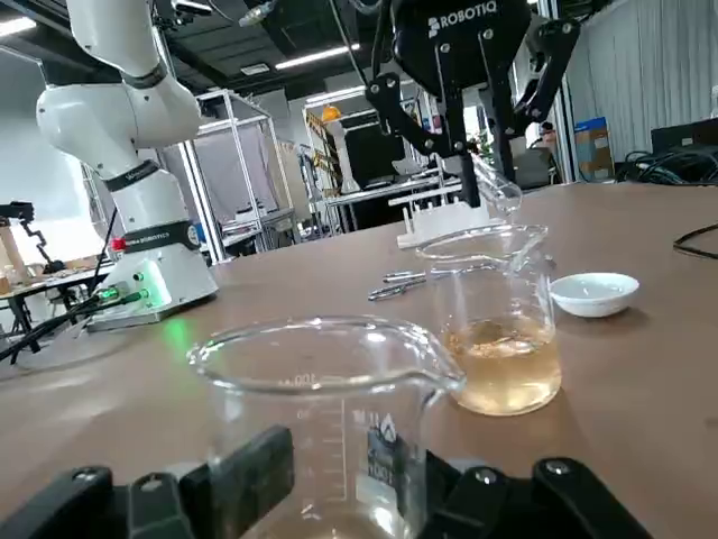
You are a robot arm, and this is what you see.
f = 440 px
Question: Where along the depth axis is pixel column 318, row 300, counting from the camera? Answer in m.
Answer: Approximately 0.614m

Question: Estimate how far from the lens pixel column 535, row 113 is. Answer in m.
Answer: Approximately 0.303m

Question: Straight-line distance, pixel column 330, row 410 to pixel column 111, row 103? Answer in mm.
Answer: Approximately 718mm

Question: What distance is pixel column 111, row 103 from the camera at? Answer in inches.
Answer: Approximately 25.9in

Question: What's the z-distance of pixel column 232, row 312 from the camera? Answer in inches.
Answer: Approximately 26.0in

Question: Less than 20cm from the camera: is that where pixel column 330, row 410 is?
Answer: Yes

